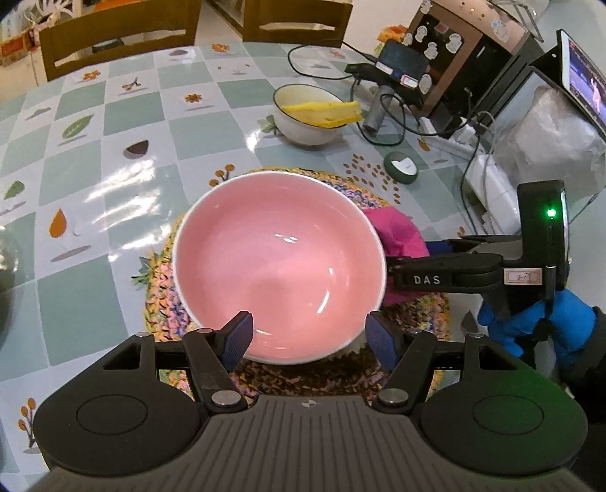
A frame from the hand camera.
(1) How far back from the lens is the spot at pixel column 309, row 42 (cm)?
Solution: 73.4 cm.
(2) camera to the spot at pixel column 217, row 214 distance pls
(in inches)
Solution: 8.8 in.
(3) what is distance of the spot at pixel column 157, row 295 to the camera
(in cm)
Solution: 23.9 cm.
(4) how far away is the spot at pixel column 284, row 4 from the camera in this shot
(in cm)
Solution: 58.8 cm.
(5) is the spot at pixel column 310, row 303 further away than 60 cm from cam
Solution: No.
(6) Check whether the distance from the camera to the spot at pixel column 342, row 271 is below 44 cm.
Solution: Yes.
